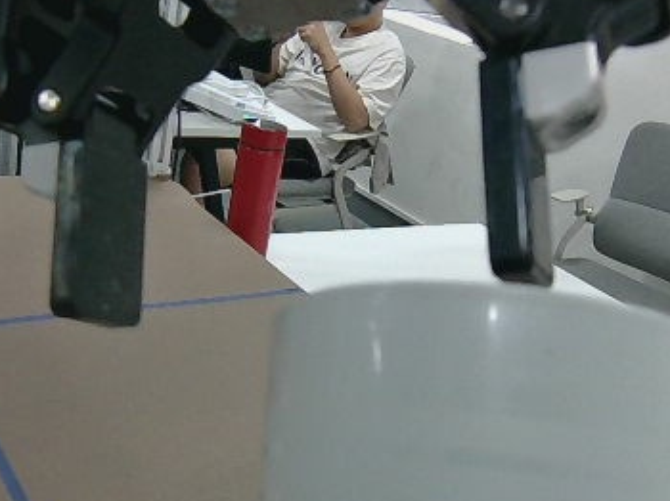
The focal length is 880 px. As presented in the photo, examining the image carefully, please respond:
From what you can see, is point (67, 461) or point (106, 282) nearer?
point (106, 282)

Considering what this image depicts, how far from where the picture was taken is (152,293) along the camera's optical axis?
96.4cm

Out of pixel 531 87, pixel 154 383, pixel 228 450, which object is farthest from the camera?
pixel 154 383

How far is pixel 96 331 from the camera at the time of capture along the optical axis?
2.842ft

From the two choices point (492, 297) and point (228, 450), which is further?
point (228, 450)

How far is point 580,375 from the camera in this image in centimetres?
11.8

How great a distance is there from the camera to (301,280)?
52.09 inches

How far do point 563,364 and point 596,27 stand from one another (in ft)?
0.232

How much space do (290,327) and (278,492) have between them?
0.025 m

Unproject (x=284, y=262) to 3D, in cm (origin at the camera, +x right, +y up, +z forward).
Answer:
(-7.8, -2.0, 137.3)

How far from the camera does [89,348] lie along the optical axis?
0.833 meters

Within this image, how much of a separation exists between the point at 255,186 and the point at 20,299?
0.423 metres

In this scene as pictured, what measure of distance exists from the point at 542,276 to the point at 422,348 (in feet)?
0.169

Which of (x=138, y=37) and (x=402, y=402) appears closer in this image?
(x=402, y=402)

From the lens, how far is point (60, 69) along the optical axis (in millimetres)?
193

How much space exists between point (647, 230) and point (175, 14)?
2.532 meters

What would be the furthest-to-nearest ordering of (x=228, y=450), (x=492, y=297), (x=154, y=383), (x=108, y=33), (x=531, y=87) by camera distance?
1. (x=154, y=383)
2. (x=228, y=450)
3. (x=108, y=33)
4. (x=531, y=87)
5. (x=492, y=297)

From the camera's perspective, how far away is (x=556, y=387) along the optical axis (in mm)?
117

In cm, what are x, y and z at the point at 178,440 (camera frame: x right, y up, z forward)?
(-12.7, -15.6, 72.3)

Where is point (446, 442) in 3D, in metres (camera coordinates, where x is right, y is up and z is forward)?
(0.015, -0.026, 0.118)

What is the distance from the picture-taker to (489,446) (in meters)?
0.116

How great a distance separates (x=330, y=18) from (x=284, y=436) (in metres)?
0.093

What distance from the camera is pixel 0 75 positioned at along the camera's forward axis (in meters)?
0.203
